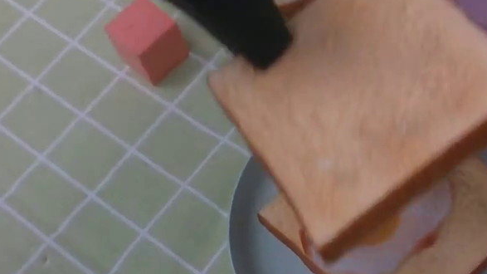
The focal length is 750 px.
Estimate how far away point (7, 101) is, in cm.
54.9
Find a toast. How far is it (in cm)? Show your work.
Location: (396, 88)
Edge pixels: (266, 168), (471, 21)
Apparent size = √((471 - 266)² + (168 - 21)²) = 252 px
Real size ≈ 11.9 cm
Depth = focal length · real size / apparent size = 750 · 11.9 / 252 = 35.4 cm
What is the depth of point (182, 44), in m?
0.516
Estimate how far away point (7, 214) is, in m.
0.506
